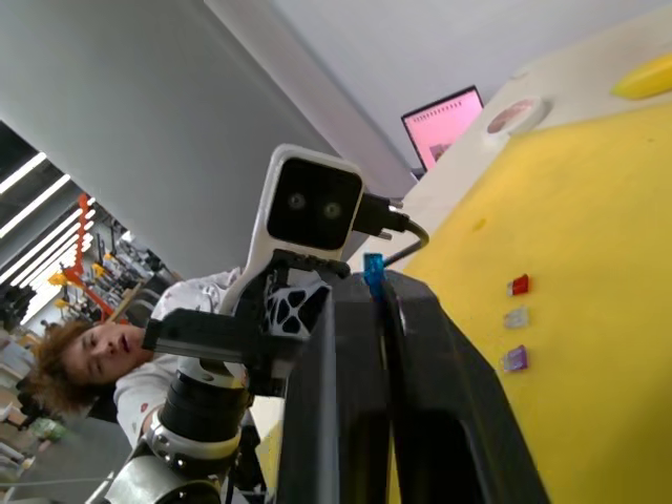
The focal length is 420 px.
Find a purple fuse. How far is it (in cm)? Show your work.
Pixel: (515, 361)
Endpoints: (502, 365), (526, 355)
Size in the image = √((526 - 502)² + (365 - 355)²) = 26 px
Real size ≈ 1.8 cm
Depth = focal length × real size / size in the image = 420 × 1.8 / 26 = 29.1 cm
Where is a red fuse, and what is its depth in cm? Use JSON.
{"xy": [517, 288], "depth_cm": 34.5}
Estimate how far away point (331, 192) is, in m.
0.203
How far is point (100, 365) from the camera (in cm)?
99.5
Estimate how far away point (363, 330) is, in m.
0.070
